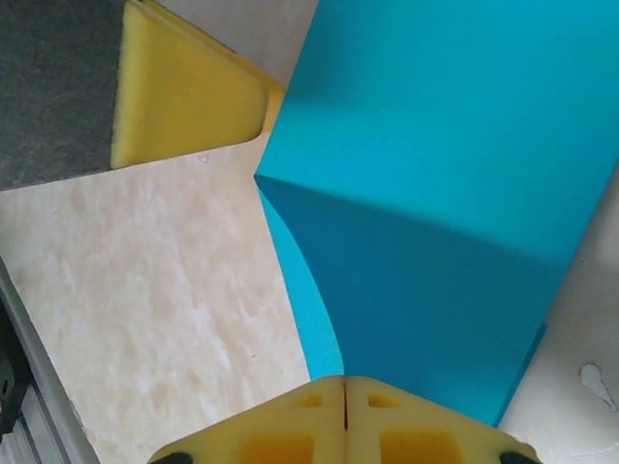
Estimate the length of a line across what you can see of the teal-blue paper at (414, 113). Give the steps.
Actual size ~ 9.6 cm
Opposite edges: (296, 68), (604, 187)
Apparent size = sqrt((604 - 296)**2 + (187 - 68)**2) = 330 px
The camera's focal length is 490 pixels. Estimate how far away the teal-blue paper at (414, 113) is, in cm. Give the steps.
Distance = focal length * actual size / apparent size = 490 * 9.6 / 330 = 14.3 cm
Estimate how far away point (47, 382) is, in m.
0.310
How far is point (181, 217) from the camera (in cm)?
23.3
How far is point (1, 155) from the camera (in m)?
0.100
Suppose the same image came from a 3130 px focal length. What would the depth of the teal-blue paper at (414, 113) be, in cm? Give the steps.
Distance = focal length * actual size / apparent size = 3130 * 9.6 / 330 = 91.1 cm
